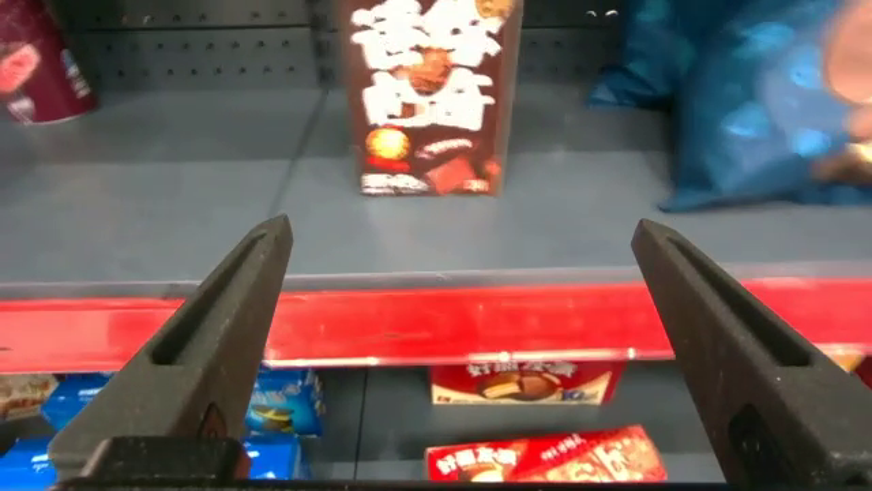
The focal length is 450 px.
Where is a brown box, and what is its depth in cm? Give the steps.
Pixel: (429, 94)
Endpoints: (349, 98), (511, 98)
Apparent span = 511 - 349 = 162 px
True span ~ 9.0 cm
Depth = focal length * true span / apparent span = 450 * 9.0 / 162 = 25.0 cm
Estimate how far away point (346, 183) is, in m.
0.297
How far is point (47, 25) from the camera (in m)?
0.345
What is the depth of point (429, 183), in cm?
27.7
